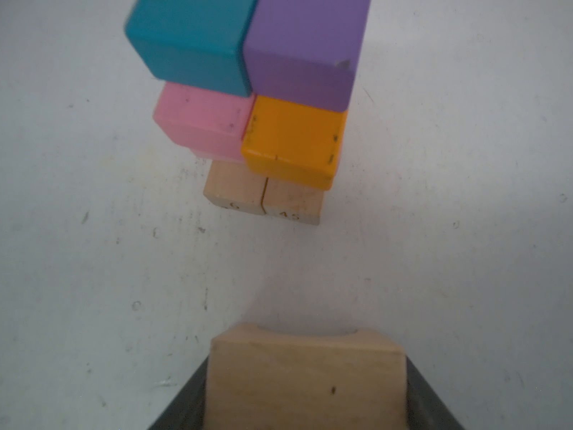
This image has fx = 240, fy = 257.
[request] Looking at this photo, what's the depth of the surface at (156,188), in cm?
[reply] 11.6 centimetres
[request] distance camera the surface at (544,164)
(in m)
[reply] 0.115 metres
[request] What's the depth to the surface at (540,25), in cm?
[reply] 13.7 centimetres
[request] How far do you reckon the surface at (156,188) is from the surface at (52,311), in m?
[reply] 0.065 metres
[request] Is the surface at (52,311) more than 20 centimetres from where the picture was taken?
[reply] no
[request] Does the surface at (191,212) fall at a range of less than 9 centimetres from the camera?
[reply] no
